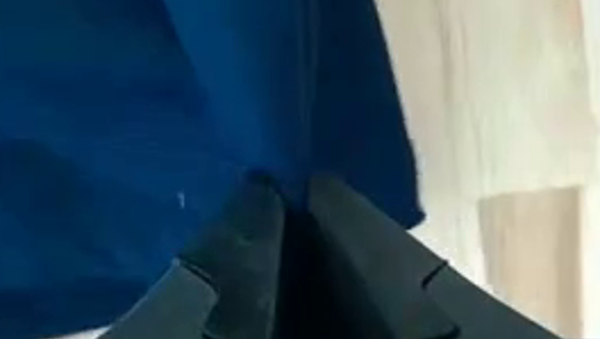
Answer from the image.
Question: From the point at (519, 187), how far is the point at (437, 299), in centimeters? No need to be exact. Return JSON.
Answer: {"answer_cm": 15}

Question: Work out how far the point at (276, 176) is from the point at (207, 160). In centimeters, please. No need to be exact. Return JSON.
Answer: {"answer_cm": 7}

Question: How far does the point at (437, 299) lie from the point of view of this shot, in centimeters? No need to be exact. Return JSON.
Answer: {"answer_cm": 7}

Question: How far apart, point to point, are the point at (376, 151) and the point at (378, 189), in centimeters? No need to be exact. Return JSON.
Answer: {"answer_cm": 1}

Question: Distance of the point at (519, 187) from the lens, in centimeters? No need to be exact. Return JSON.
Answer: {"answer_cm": 21}

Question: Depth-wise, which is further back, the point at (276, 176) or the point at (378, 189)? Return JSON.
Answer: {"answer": "point at (378, 189)"}

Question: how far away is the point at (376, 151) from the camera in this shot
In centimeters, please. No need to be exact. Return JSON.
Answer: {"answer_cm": 20}

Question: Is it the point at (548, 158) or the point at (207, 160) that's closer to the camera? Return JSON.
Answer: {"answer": "point at (207, 160)"}

